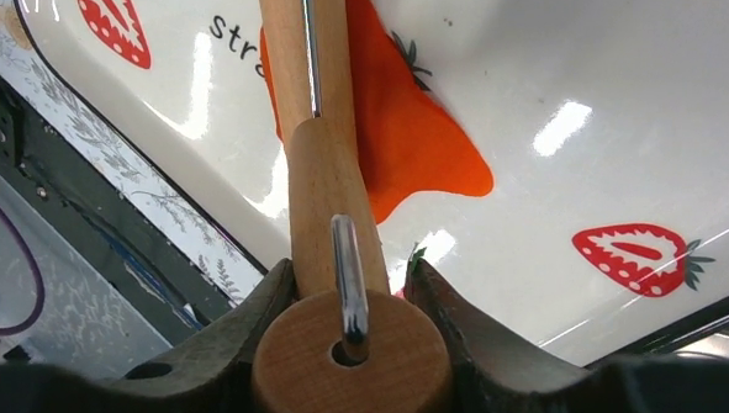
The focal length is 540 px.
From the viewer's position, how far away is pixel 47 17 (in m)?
0.318

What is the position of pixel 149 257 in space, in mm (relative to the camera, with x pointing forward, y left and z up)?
(404, 163, -38)

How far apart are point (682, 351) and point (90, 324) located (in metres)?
0.530

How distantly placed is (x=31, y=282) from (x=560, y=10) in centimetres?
60.9

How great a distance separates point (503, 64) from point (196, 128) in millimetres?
179

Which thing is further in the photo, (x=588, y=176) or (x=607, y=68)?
(x=588, y=176)

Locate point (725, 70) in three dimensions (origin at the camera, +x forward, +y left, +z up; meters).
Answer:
(0.154, -0.105, 0.040)

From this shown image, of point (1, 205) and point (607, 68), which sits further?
point (1, 205)

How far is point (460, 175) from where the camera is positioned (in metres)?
0.219

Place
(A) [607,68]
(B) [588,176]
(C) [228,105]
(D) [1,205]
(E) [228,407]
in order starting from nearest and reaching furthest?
(E) [228,407]
(A) [607,68]
(B) [588,176]
(C) [228,105]
(D) [1,205]

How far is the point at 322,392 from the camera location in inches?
3.10

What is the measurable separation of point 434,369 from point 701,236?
0.469 ft

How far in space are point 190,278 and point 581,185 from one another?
11.30 inches

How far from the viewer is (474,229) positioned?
0.229 m

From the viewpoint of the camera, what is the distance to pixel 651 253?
0.631 feet

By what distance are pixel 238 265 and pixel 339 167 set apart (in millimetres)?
197

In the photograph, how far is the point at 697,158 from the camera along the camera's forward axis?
0.169 m

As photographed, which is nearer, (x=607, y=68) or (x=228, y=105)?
(x=607, y=68)

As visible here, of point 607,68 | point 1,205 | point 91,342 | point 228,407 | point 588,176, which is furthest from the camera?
point 91,342

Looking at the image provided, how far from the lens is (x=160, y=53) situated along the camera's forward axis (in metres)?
0.279

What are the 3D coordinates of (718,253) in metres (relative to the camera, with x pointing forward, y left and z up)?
(0.180, -0.120, -0.016)

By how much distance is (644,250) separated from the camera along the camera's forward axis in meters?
0.193

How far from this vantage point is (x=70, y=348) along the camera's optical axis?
2.031 feet
